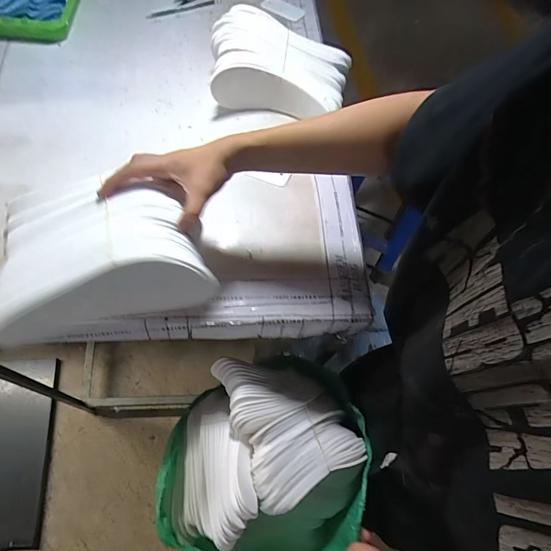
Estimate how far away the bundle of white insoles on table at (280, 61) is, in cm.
64.8
